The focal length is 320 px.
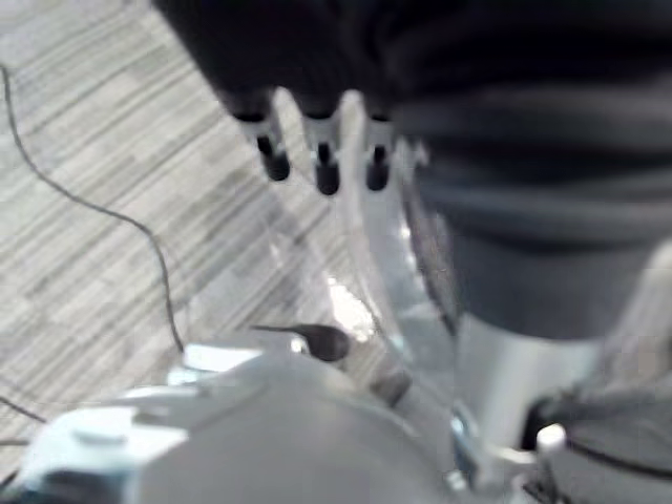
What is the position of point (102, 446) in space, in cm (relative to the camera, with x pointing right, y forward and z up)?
(-11.9, 15.6, -9.3)

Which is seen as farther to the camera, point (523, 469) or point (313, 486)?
point (313, 486)

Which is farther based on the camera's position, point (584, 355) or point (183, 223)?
point (183, 223)

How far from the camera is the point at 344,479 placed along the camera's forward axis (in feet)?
0.532

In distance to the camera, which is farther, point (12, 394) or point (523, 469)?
point (12, 394)

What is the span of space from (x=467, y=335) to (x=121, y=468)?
16.9cm

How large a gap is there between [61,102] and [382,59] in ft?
2.367

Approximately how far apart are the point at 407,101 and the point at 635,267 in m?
0.050

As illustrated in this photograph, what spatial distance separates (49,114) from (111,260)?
274mm

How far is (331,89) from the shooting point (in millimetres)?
87

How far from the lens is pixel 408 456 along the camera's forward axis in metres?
0.187

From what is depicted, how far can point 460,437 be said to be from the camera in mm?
103

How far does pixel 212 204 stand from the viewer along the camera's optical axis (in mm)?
576

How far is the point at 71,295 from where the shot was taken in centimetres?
49.3

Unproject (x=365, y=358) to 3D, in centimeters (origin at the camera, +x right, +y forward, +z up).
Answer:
(4.2, 59.3, -18.7)

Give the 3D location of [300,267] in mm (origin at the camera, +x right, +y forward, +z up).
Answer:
(-81, 595, -15)

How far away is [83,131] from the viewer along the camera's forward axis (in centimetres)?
54.2

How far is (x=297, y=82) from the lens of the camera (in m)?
0.089

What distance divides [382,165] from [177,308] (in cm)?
48.5

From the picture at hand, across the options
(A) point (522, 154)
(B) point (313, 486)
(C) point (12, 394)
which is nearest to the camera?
(A) point (522, 154)

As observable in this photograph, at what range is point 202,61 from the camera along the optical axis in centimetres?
8.8

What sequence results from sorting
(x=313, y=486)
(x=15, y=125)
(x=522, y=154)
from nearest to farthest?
(x=522, y=154), (x=313, y=486), (x=15, y=125)

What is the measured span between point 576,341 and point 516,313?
0.040 ft
